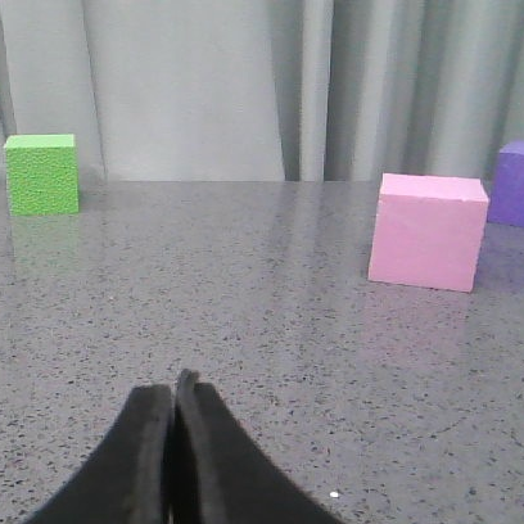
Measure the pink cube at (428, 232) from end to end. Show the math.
Actual size ≈ 7.5 cm
Opposite edges: (422, 285), (436, 177)
Size in pixels = sqrt((436 - 422)^2 + (285 - 177)^2) = 109 px
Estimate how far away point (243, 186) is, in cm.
66.5
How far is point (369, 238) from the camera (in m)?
0.51
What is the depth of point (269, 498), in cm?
7.7
